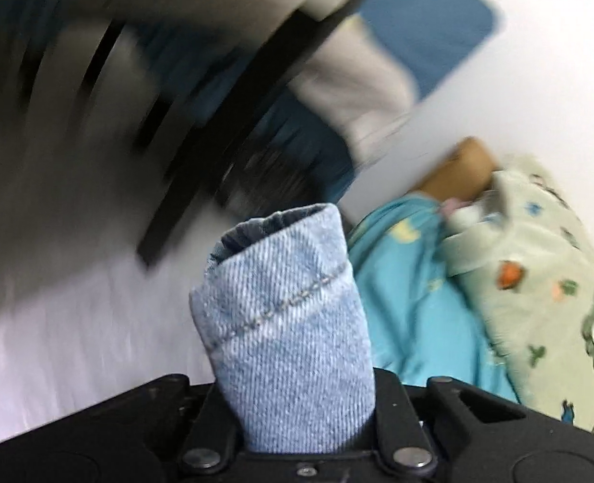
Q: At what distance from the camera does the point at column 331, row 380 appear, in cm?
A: 7 centimetres
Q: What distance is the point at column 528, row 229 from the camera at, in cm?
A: 56 centimetres
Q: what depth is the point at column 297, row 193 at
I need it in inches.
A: 28 inches
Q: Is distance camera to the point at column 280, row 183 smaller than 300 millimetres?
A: no
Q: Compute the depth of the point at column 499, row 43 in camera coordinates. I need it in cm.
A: 80 centimetres
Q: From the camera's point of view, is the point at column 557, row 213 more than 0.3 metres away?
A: yes
